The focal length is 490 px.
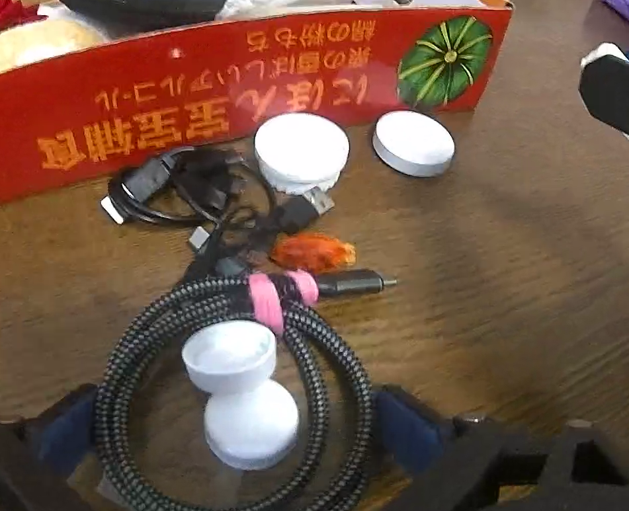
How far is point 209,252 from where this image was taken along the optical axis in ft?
0.594

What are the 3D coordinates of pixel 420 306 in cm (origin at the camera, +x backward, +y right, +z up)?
(-19.1, 4.2, -2.0)

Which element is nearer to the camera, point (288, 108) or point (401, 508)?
point (401, 508)

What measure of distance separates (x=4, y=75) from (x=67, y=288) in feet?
0.284

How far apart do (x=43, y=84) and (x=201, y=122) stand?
0.236 feet

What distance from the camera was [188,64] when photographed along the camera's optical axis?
0.180m

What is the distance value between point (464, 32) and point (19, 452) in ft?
0.805

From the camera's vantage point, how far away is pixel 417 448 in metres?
0.120

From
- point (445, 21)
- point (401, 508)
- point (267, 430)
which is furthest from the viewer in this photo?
point (445, 21)

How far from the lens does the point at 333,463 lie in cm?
14.9

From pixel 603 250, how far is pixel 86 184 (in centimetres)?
25.6

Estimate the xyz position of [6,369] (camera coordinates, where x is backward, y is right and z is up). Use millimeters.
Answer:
(-151, -111, -41)

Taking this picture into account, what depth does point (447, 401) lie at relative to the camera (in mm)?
168

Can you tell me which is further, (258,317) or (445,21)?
(445,21)

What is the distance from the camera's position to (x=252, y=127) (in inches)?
8.79

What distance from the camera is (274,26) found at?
7.15 inches

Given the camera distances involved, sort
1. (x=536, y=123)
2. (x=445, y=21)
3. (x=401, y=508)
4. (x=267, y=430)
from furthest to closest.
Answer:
1. (x=536, y=123)
2. (x=445, y=21)
3. (x=267, y=430)
4. (x=401, y=508)

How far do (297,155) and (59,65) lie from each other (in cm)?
10.5

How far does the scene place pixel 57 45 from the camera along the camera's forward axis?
168 mm

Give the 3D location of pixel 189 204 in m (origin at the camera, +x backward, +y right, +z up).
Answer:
(-0.201, -0.052, 0.021)

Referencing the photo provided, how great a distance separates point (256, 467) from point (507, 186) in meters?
0.184

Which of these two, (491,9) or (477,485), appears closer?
(477,485)

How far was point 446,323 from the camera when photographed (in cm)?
18.7
